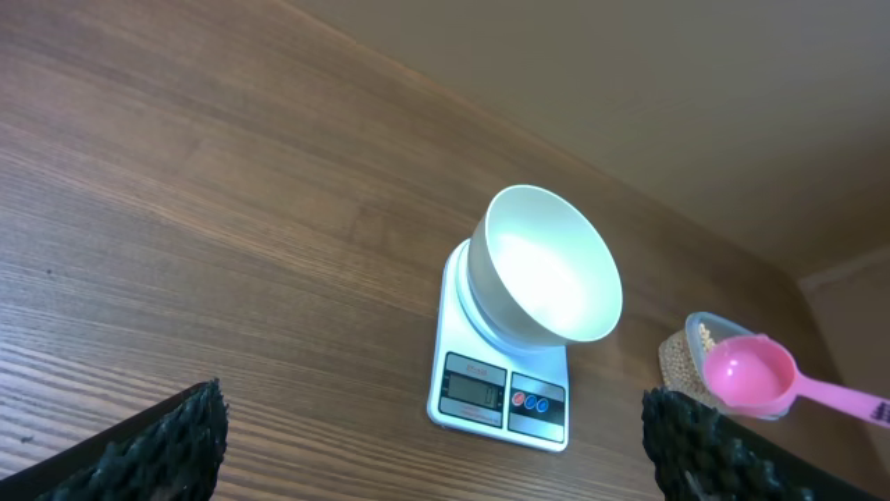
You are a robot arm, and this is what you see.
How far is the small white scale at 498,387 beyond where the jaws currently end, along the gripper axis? The small white scale at 498,387 is 25.2 cm ahead.
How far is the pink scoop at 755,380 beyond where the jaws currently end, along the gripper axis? The pink scoop at 755,380 is 24.7 cm ahead.
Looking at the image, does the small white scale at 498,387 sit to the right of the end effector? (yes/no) Yes.
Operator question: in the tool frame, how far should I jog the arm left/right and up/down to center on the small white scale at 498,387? You'd move 4.9 cm to the right and 22.8 cm down.
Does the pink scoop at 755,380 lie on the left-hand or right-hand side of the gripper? That's right.
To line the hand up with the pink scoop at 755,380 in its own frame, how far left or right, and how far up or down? The in-plane displacement from the gripper axis to the pink scoop at 755,380 amounts to 28.5 cm to the right and 21.6 cm down.
